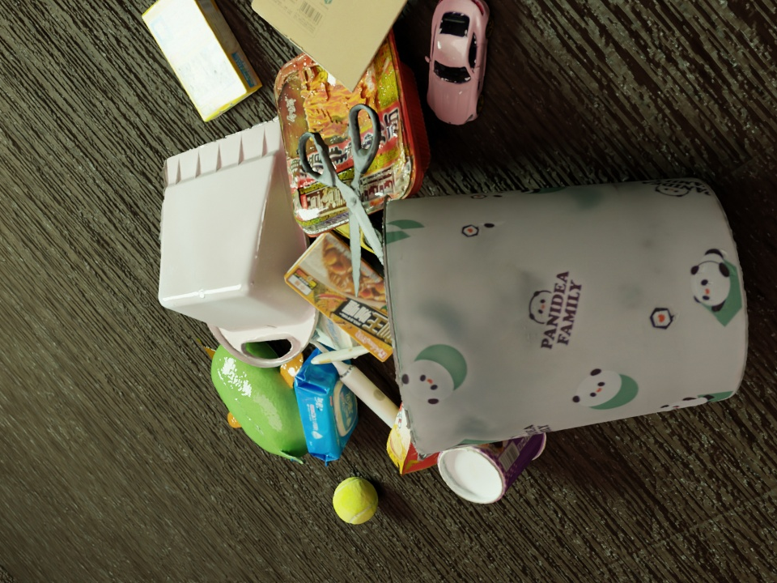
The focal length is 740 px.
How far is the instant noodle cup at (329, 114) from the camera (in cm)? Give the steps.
Opposite edges: (302, 54), (342, 225)
True size ~ 17.5 cm
Size in pixels = sqrt((342 - 302)**2 + (225 - 54)**2) = 176 px
Distance = focal length * true size / size in pixels = 740 * 17.5 / 176 = 73.6 cm
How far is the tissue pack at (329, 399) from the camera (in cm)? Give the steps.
Opposite edges: (315, 349), (339, 457)
True size ~ 14.7 cm
Size in pixels = sqrt((339 - 315)**2 + (457 - 349)**2) = 111 px
Distance = focal length * true size / size in pixels = 740 * 14.7 / 111 = 98.0 cm
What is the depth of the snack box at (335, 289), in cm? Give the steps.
Opposite edges: (289, 268), (391, 355)
True size ~ 15.2 cm
Size in pixels = sqrt((391 - 289)**2 + (355 - 268)**2) = 134 px
Distance = focal length * true size / size in pixels = 740 * 15.2 / 134 = 83.9 cm
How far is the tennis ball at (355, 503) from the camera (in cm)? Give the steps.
Opposite edges: (355, 476), (355, 524)
True size ~ 7.0 cm
Size in pixels = 524 - 476 = 48 px
Distance = focal length * true size / size in pixels = 740 * 7.0 / 48 = 107.9 cm
